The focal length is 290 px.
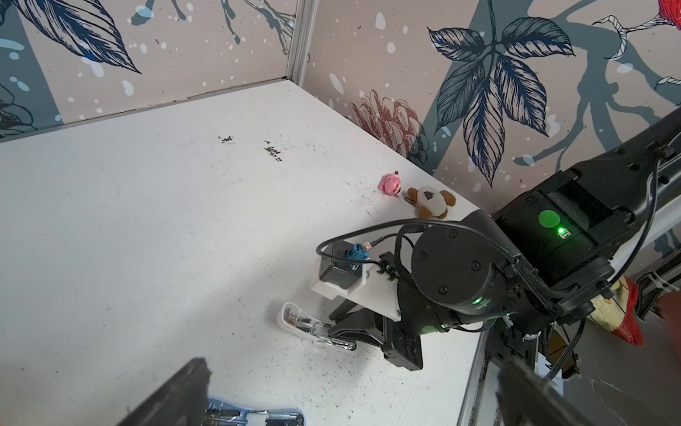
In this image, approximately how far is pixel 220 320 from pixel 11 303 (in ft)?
0.66

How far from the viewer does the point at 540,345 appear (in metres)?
0.47

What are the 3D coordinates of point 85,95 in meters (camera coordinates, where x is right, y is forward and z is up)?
(-0.445, 0.530, 0.193)

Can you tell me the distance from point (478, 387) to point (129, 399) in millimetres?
405

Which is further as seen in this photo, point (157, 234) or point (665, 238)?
point (665, 238)

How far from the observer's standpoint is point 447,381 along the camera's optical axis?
393 mm

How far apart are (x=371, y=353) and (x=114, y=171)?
1.495 ft

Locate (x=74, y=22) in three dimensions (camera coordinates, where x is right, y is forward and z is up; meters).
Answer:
(-0.415, 0.469, 0.278)

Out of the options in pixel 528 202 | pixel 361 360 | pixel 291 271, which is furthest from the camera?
pixel 291 271

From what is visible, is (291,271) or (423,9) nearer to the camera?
(291,271)

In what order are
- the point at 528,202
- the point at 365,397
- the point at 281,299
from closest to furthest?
the point at 528,202 < the point at 365,397 < the point at 281,299

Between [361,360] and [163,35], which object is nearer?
[361,360]

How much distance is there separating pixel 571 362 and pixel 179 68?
2.935 ft

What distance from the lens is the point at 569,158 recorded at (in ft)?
1.96

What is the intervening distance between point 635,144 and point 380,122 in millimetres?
633

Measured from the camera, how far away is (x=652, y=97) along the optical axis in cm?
48.5

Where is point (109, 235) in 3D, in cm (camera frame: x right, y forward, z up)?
(-29.7, 39.6, -2.7)

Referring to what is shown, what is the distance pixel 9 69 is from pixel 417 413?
71.4 centimetres

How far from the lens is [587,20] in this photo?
0.48m

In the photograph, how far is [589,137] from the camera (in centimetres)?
56.2

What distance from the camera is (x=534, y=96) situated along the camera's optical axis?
1.906ft

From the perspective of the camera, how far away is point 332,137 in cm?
72.2

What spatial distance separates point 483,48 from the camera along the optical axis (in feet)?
1.94
